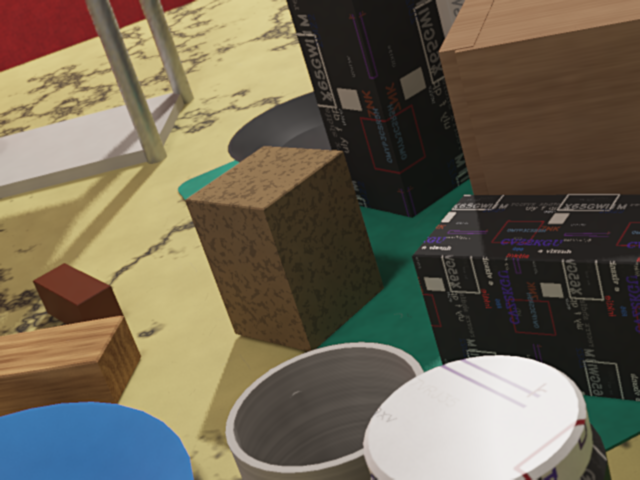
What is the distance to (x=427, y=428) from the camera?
1.077 ft

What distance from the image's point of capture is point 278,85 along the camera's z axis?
1100 millimetres

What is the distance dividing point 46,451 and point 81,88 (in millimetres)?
792

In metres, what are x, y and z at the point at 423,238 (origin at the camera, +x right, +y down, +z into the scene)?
(0.068, -0.001, 0.712)

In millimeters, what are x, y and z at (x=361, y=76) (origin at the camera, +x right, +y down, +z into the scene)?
(27, -106, 706)

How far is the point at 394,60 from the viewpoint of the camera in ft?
2.317

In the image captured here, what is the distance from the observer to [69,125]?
1.142 meters

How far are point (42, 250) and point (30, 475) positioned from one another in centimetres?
33.2

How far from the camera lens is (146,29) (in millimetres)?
1496

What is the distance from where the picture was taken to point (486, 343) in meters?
0.535

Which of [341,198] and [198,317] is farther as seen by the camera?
[198,317]

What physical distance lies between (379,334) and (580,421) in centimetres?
31.3

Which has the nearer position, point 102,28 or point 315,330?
point 315,330

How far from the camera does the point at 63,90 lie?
1330mm

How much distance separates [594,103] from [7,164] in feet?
2.332

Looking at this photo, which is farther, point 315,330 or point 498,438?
point 315,330

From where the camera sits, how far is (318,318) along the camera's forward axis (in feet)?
2.054
